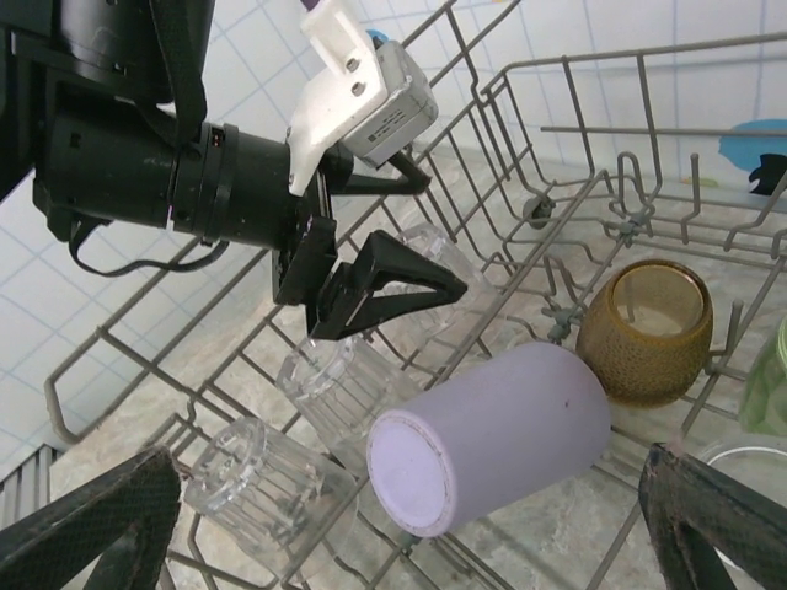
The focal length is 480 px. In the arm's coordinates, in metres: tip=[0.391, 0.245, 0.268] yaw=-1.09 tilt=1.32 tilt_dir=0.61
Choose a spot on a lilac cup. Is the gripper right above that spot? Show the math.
Lilac cup: pixel (492, 430)
Where the gripper would land: below the image
Gap right in the image: about -0.013 m
Gap up in the image: about 0.078 m
Image right, in the arm's axes = (cos(yaw), sin(yaw)) = (cos(-1.09), sin(-1.09)) = (0.462, -0.887)
Image up, in the arm's axes = (-sin(yaw), cos(yaw)) = (0.887, 0.462)
Move = gap right * image right + gap up * image up = -0.013 * (0.462, -0.887) + 0.078 * (0.887, 0.462) = (0.063, 0.048) m
Goal = tip + move = (0.391, 0.245) + (0.063, 0.048) = (0.454, 0.293) m
Distance to move = sqrt(0.063^2 + 0.048^2) = 0.079 m
Lined up (within 0.02 m)? 0.079 >= 0.02, so no
